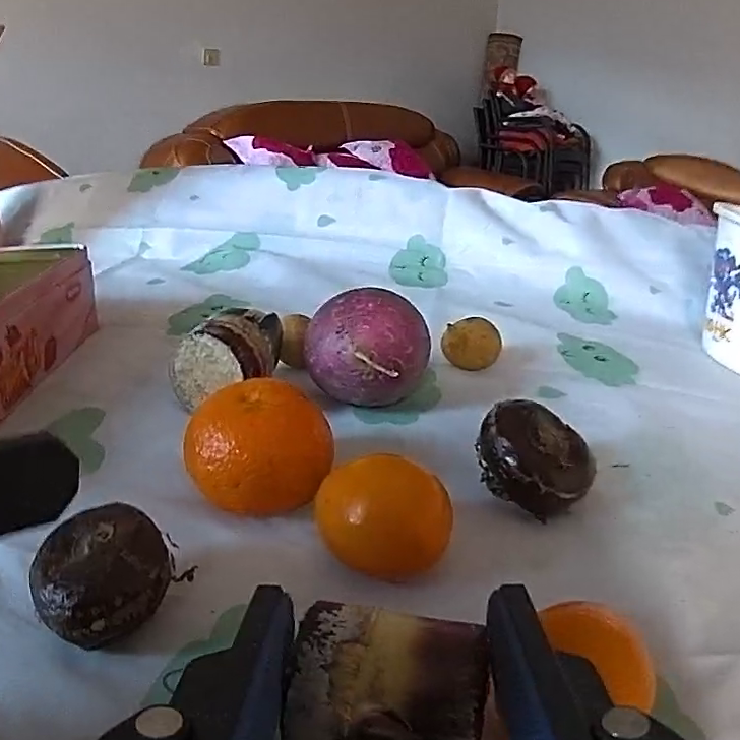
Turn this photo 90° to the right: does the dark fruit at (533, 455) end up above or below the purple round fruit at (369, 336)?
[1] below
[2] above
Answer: [1] below
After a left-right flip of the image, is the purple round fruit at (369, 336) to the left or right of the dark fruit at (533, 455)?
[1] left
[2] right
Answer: [2] right
